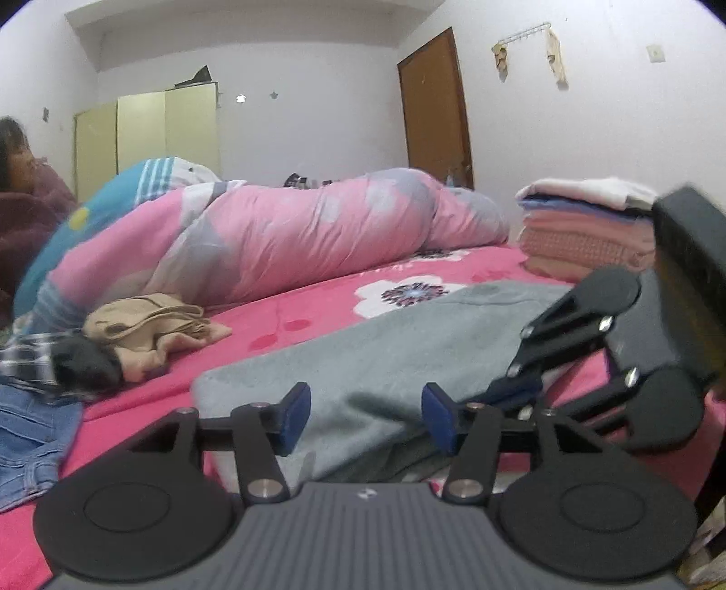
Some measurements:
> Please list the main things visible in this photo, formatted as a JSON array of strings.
["black gripper", "grey garment", "pink flowered bedsheet", "pink quilt", "beige cloth", "blue denim garment", "stack of folded fabrics", "brown door", "pale yellow-green cabinet", "wall hooks", "person"]
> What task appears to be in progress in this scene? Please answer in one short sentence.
Clothes appear to be being folded and stacked on a bed.
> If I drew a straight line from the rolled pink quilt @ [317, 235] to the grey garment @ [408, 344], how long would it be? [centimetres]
44.2 centimetres
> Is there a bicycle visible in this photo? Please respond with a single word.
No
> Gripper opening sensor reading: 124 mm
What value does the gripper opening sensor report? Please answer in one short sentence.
The gripper opening sensor reports 124 mm.
